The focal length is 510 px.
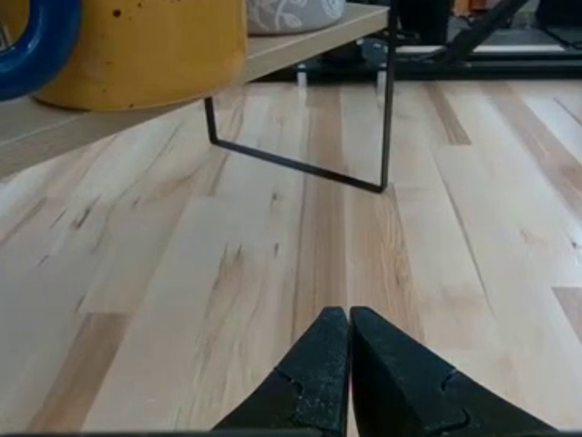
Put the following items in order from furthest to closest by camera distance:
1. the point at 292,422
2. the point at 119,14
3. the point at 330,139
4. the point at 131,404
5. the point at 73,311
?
the point at 330,139, the point at 73,311, the point at 131,404, the point at 119,14, the point at 292,422

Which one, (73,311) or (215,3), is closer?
(215,3)

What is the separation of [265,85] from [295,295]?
1.548ft

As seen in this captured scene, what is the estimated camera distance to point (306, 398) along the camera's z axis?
65mm

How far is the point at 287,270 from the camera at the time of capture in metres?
0.363

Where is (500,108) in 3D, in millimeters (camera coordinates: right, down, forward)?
(259, -136, 630)

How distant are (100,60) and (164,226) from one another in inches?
9.87

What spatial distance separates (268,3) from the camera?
0.293 metres

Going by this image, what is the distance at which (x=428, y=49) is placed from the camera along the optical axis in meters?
0.750

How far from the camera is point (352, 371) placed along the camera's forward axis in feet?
0.289

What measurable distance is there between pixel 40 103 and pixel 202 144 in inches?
14.07

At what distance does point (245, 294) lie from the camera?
1.121ft

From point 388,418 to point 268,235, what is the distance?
0.331 metres

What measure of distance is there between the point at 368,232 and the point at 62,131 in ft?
0.846

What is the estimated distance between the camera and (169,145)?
55.8cm

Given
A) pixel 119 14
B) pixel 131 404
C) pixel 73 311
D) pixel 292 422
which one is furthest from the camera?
pixel 73 311

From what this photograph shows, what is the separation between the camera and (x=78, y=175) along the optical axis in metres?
0.504

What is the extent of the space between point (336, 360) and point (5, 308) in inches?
12.99

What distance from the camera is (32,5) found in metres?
0.160

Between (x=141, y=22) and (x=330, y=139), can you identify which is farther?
(x=330, y=139)

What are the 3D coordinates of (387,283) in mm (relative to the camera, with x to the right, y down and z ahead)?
(66, 44, 346)

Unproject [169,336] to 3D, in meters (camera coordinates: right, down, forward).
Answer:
(-0.074, 0.072, 0.310)
